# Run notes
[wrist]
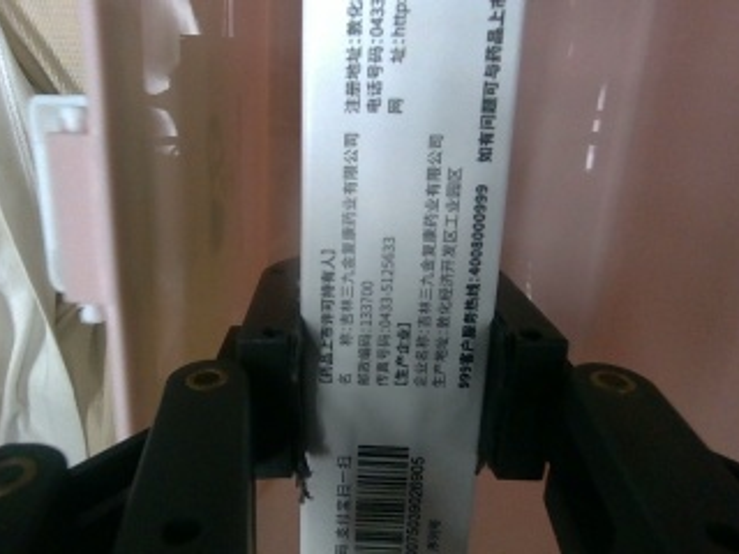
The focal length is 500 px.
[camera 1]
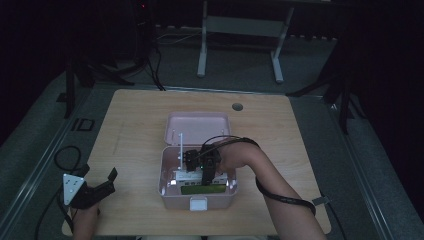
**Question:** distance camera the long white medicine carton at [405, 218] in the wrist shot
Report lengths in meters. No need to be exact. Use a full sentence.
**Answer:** The estimated depth of the long white medicine carton at [405, 218] in the wrist shot from the camera is 0.08 m.

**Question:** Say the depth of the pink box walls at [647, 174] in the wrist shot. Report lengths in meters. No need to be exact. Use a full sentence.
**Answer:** The distance between the camera and the pink box walls at [647, 174] in the wrist shot comes out to 0.21 m.

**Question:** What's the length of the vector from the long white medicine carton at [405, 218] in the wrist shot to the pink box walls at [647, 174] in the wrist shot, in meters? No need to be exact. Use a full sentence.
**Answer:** The long white medicine carton at [405, 218] in the wrist shot and the pink box walls at [647, 174] in the wrist shot are 0.17 m apart.

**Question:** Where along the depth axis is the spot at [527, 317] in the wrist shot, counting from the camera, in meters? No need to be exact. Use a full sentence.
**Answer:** Along the camera's viewing axis, the spot at [527, 317] in the wrist shot is 0.08 m out.

